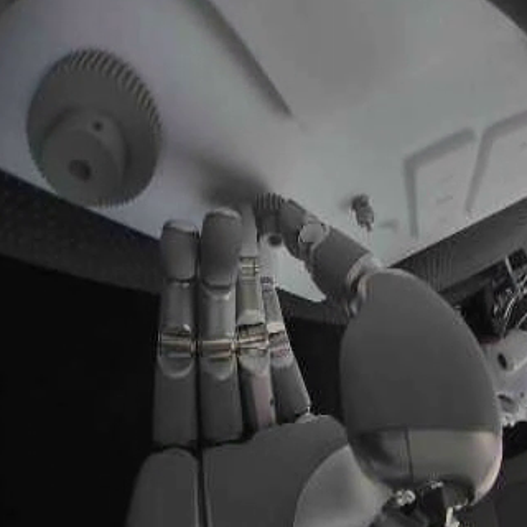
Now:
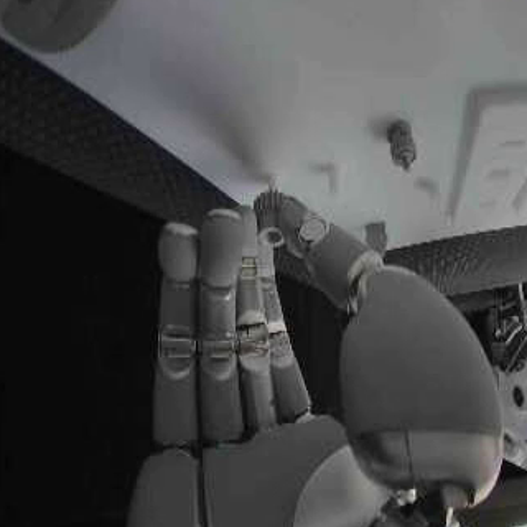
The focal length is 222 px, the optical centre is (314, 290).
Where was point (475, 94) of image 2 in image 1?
[407, 162]
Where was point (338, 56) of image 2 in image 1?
[310, 174]
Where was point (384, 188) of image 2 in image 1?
[357, 237]
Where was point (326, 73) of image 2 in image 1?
[304, 185]
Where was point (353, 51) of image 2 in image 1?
[319, 169]
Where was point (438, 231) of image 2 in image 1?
[409, 249]
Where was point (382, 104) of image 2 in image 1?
[345, 190]
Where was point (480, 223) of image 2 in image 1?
[442, 232]
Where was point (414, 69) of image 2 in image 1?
[362, 165]
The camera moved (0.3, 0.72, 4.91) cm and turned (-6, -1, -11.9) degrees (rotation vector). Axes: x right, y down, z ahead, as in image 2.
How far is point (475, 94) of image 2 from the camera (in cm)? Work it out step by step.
Same point in image 1: (407, 162)
Lens distortion: too large to triangulate
Depth by eye ≈ 7.3 cm
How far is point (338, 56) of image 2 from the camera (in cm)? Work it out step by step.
Same point in image 1: (310, 174)
Lens distortion: too large to triangulate
Depth by eye ≈ 6.8 cm
